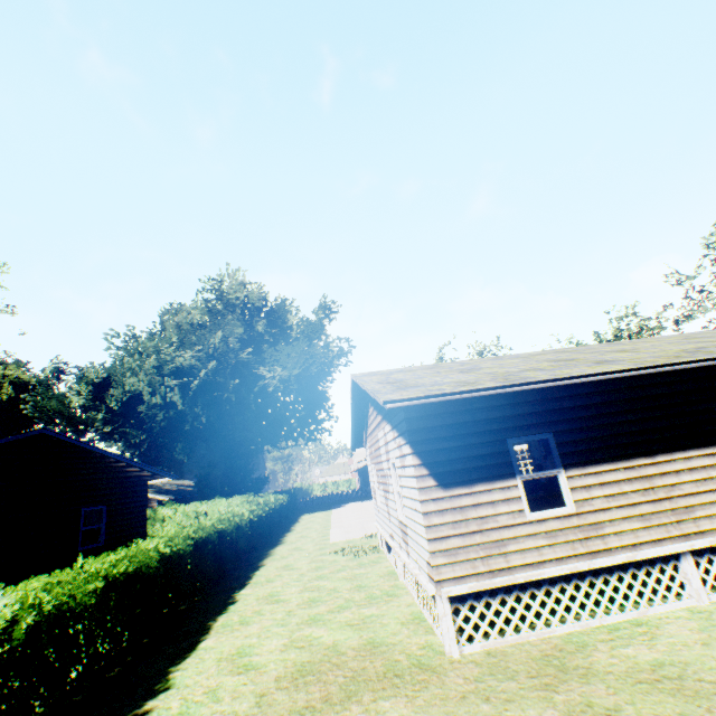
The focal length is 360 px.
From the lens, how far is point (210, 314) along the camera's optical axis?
45.4 meters

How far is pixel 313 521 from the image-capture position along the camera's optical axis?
29.5 m

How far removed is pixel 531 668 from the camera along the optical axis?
18.7ft

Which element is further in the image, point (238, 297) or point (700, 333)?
point (238, 297)

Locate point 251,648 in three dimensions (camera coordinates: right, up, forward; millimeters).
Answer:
(-2374, -6449, 7953)

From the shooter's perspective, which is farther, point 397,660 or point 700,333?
point 700,333

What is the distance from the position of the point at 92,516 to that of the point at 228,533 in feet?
26.9

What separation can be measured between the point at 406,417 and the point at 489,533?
2.72 m

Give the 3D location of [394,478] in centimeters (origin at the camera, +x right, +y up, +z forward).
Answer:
(103, -341, 1016)

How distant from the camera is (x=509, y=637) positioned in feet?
21.6

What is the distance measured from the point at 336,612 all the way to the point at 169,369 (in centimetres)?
2915

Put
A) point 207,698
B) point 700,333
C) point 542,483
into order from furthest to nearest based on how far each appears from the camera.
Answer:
point 542,483 > point 700,333 > point 207,698

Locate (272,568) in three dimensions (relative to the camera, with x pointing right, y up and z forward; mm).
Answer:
(-3627, -8937, 15172)

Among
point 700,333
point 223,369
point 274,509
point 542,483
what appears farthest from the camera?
point 223,369

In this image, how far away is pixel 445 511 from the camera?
7.11 meters

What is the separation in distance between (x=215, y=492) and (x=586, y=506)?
38.2m

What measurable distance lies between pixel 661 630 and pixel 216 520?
15291mm

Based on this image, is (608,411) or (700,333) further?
(700,333)

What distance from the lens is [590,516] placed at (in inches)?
285

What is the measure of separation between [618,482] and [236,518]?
53.0 feet

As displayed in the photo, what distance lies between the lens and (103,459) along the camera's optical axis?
1616cm

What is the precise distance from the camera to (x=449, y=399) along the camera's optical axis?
6598 millimetres

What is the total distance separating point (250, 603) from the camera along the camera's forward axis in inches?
435
